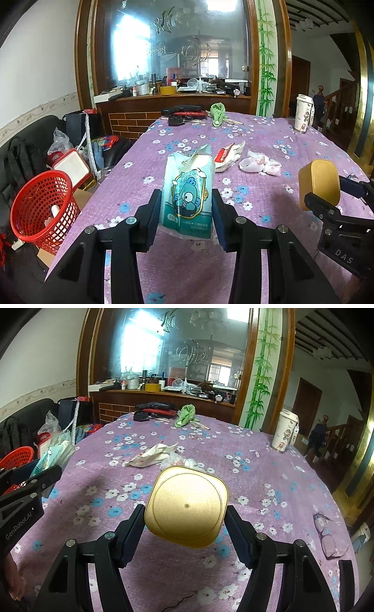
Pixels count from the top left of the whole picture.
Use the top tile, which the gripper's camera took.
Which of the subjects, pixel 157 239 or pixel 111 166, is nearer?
pixel 157 239

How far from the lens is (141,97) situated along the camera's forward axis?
2.896 ft

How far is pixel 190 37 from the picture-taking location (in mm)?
772

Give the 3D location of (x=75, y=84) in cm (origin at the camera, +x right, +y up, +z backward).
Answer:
(-122.3, 78.9, -108.2)

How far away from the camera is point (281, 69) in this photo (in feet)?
2.356

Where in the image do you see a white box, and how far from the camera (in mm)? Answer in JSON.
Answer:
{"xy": [71, 166], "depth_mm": 635}

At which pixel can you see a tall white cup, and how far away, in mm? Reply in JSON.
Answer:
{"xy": [303, 114], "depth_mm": 487}

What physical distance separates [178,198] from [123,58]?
133.7cm

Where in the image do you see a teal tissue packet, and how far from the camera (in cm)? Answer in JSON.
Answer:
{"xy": [188, 192], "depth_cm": 10.7}

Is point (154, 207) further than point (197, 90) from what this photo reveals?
No

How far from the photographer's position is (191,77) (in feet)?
3.081

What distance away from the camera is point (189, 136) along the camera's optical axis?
1.560 ft

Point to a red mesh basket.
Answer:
[41, 206]

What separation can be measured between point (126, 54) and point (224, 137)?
1.133 meters

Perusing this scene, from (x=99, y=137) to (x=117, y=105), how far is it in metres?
0.309

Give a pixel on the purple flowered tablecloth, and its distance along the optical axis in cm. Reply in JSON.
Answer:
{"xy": [257, 210], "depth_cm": 21.3}

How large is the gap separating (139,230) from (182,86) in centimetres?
98.9

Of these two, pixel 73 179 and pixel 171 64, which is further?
pixel 171 64

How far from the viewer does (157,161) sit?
0.353m

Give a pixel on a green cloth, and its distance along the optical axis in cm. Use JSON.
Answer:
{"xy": [217, 113], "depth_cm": 59.8}

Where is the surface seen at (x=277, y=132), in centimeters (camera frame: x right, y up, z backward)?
(39.6, 9.8, -52.2)

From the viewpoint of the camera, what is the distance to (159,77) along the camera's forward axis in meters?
0.967

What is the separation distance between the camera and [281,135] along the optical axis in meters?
0.493
